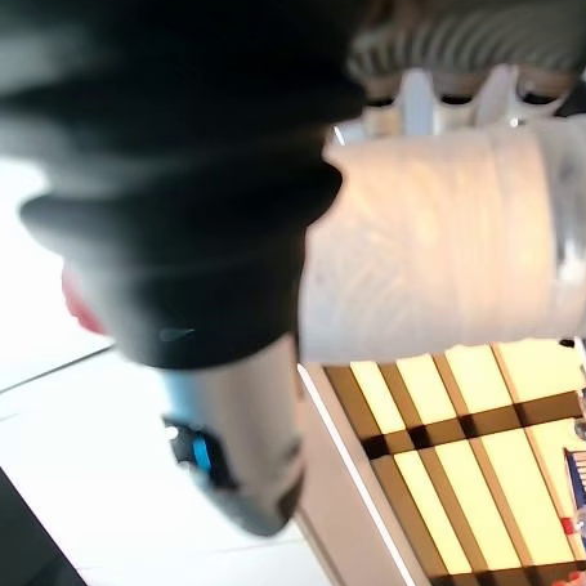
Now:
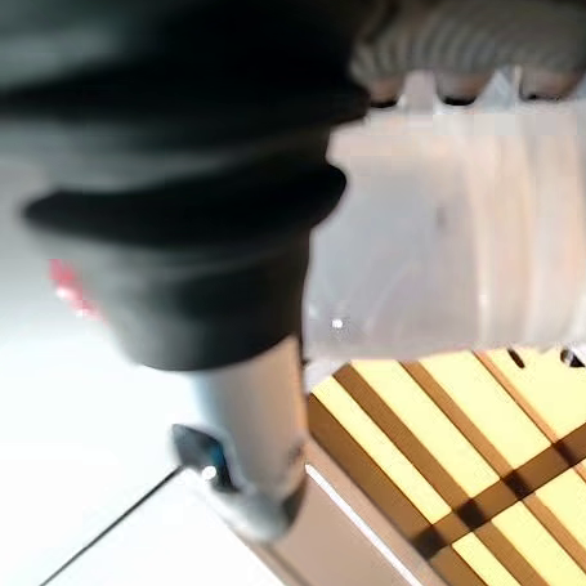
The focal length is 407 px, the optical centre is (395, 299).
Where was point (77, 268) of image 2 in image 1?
on the gripper
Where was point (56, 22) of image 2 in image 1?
on the gripper
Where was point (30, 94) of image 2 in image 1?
on the gripper
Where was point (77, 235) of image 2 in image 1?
on the gripper
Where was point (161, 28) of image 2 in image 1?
on the gripper
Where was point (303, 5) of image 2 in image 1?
on the gripper
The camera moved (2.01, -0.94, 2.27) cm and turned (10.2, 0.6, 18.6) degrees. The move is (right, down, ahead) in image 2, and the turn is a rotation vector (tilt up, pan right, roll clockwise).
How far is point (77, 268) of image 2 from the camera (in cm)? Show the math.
Same point in image 1: it moves with the camera, so can't triangulate
Estimated depth ≈ 5.8 cm
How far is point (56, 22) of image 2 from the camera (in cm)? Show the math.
Same point in image 1: it moves with the camera, so can't triangulate
Estimated depth ≈ 3.9 cm
